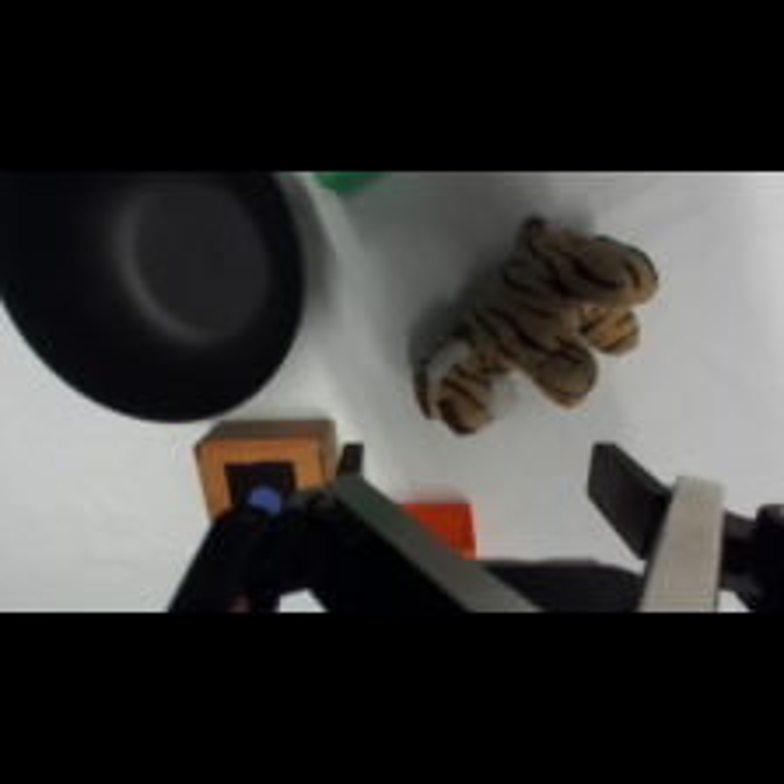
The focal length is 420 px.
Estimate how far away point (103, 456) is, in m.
0.337
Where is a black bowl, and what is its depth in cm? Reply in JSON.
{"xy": [148, 288], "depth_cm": 28.6}
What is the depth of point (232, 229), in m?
0.271
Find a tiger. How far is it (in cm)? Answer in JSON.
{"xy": [533, 323], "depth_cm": 21.3}
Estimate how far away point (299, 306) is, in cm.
22.6
